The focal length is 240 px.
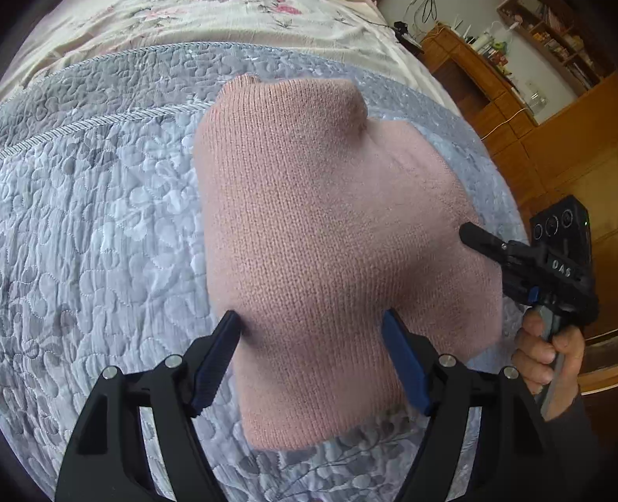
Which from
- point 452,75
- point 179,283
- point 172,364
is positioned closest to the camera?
point 172,364

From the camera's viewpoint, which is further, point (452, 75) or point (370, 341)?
point (452, 75)

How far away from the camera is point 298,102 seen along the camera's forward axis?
0.144m

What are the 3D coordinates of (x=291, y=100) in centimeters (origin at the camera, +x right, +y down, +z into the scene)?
(-1.3, -10.4, 14.2)

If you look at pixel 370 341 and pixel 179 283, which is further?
pixel 179 283

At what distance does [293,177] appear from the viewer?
13.4cm

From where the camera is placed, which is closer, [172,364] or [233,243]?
[172,364]

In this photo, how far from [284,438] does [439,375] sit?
9.4cm

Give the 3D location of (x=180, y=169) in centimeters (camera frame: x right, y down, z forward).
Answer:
(-11.7, -7.4, 18.8)

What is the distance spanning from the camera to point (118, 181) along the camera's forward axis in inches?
6.31

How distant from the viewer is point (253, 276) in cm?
11.7

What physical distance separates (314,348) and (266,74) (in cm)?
33.5

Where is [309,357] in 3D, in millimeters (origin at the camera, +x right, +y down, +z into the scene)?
(0, 54, 114)

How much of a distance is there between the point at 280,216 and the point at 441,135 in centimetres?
40.6

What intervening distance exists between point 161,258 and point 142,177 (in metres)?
0.086

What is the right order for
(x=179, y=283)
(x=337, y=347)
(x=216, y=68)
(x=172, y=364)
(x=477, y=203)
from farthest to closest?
(x=477, y=203) > (x=216, y=68) > (x=179, y=283) > (x=337, y=347) > (x=172, y=364)

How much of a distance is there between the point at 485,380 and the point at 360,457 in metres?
0.153

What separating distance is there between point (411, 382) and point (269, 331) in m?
0.070

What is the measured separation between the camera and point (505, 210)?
40.0 centimetres

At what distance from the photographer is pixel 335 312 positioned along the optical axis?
0.384 ft

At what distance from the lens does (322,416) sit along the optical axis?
0.109 metres

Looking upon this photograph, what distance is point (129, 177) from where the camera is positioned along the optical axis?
0.544 feet

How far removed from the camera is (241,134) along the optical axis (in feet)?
0.446
